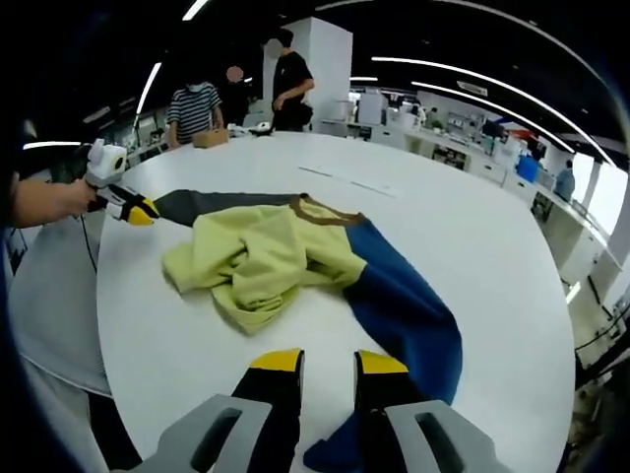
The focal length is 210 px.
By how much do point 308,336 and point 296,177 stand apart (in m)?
0.40

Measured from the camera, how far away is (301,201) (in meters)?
0.36

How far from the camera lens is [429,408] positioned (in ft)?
0.16

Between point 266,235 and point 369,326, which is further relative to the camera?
point 266,235

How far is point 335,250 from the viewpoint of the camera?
0.22 m

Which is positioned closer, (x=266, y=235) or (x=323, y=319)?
(x=323, y=319)

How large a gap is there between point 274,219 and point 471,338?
0.26m

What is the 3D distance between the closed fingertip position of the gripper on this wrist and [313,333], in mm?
63

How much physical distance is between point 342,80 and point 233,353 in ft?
12.28

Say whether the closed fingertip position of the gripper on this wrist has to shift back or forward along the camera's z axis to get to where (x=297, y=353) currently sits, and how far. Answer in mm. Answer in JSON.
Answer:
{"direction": "back", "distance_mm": 29}

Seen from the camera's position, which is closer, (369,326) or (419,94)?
(369,326)

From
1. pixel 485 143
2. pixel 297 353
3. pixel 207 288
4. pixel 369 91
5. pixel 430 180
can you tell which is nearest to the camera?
pixel 297 353

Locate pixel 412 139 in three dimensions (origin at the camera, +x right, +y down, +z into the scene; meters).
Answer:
(1.109, -1.402, 2.138)

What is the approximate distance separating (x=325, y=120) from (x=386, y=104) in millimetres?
878

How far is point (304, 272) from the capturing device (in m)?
0.21

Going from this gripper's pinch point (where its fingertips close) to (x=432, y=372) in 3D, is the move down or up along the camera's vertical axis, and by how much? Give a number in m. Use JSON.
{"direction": "down", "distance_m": 0.041}

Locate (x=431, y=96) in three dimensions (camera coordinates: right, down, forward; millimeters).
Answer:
(2921, -4227, 3870)

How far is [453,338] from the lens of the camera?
0.15 meters

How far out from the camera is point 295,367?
0.282 ft

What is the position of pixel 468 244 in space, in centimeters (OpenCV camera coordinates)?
(24.8, -1.3, 29.5)

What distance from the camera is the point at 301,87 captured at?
106.8 cm

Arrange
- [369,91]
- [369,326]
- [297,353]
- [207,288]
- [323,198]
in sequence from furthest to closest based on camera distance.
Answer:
[369,91] → [323,198] → [207,288] → [369,326] → [297,353]

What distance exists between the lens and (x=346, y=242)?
0.28 m

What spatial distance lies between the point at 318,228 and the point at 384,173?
1.122ft

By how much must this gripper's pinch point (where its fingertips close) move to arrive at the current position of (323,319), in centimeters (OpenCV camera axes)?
(-1.1, 1.0, 6.8)

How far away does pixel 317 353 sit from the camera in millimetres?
168
